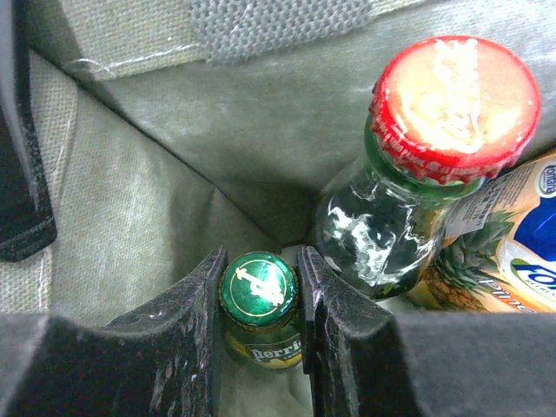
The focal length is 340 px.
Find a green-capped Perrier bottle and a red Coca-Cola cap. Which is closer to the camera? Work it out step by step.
Green-capped Perrier bottle: pixel (259, 286), depth ≈ 10.9 cm
Red Coca-Cola cap: pixel (472, 106), depth ≈ 6.7 cm
Compare the depths: 6.7 < 10.9
Answer: red Coca-Cola cap
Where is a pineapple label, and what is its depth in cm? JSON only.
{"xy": [495, 265], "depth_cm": 15.5}
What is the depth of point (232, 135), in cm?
13.4
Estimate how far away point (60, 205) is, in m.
0.081
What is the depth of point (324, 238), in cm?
13.9
